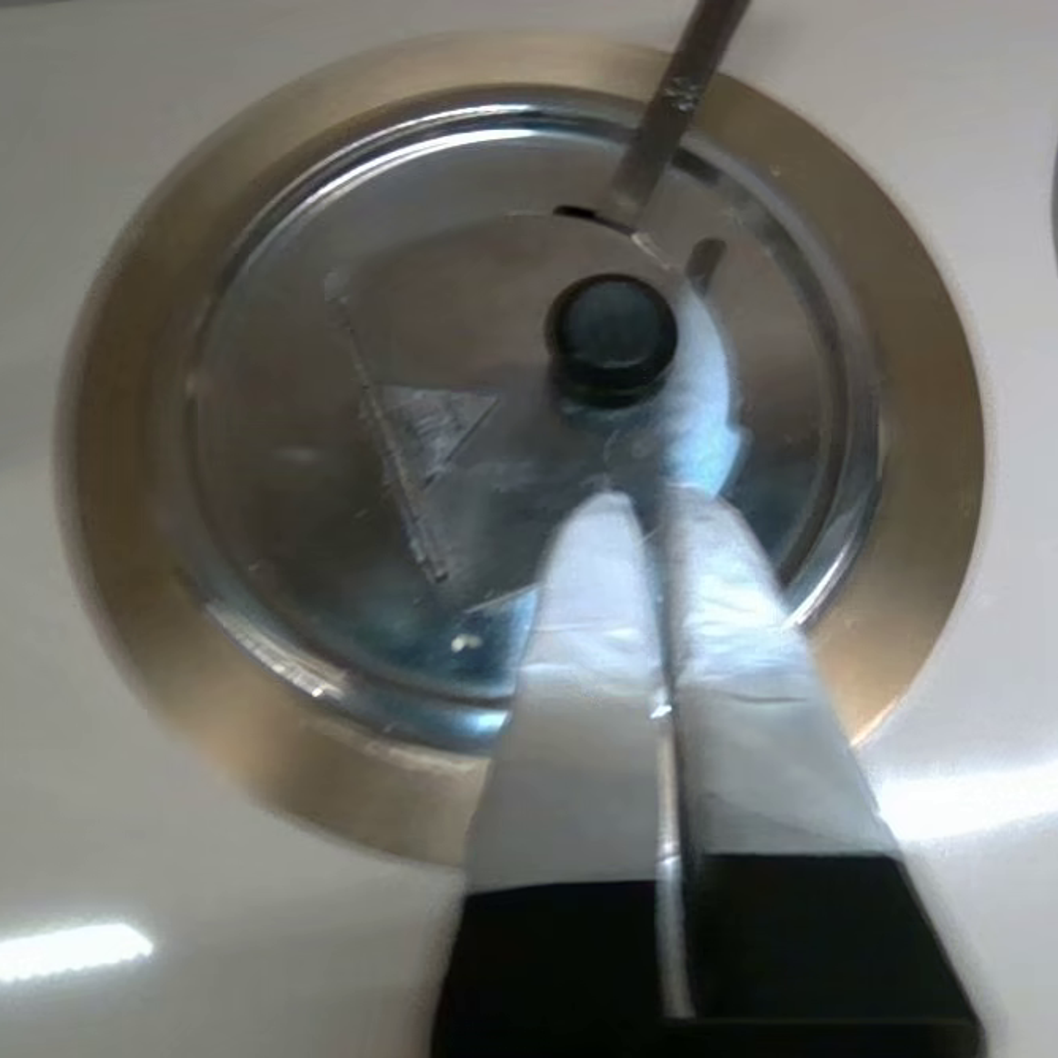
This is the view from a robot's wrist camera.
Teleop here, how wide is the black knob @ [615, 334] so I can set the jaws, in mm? ~42mm
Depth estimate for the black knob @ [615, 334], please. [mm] ~334mm
